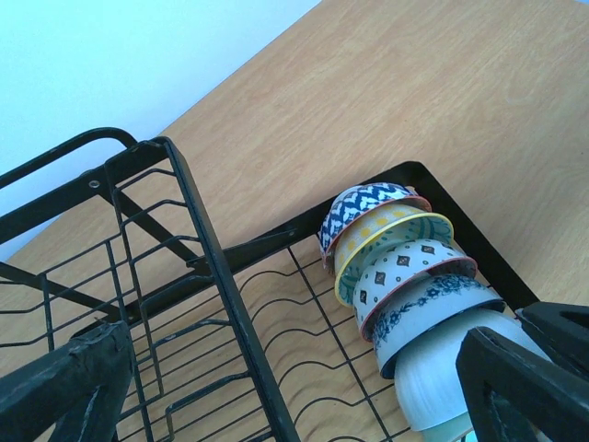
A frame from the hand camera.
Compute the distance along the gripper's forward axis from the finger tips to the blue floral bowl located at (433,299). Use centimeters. 14.2
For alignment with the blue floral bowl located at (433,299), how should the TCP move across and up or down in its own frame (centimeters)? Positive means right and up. [10.1, -9.7]
